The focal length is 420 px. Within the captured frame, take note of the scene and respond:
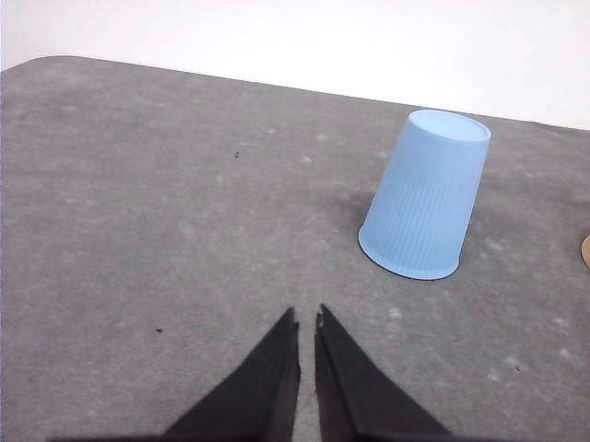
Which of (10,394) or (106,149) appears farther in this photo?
(106,149)

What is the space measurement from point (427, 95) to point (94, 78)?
51.1cm

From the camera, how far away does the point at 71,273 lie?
10.86 inches

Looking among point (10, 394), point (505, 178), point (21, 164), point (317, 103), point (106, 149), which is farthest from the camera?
point (317, 103)

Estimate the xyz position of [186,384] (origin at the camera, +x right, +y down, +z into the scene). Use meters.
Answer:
(-0.063, 0.086, 0.221)

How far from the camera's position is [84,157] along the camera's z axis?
0.406 meters

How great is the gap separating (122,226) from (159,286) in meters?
0.077

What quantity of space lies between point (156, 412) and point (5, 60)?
0.718m

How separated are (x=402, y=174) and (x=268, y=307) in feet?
0.435

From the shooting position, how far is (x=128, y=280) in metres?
0.279

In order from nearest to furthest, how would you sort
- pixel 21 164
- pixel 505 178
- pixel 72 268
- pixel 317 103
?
pixel 72 268
pixel 21 164
pixel 505 178
pixel 317 103

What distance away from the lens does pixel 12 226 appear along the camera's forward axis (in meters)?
0.306

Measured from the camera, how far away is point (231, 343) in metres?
0.247

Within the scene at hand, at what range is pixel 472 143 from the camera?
0.903 ft

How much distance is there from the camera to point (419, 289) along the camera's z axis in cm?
31.3

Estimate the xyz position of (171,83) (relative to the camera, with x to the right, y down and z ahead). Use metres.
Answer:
(-0.201, -0.204, 0.626)

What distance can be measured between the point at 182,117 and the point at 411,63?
375mm

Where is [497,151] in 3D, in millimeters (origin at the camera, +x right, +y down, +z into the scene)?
(261, -95, 577)

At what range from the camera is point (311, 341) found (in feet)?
0.843

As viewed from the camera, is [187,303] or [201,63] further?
[201,63]

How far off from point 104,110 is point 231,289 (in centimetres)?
34.5

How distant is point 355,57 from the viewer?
66.9 cm

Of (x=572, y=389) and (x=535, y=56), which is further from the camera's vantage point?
(x=535, y=56)
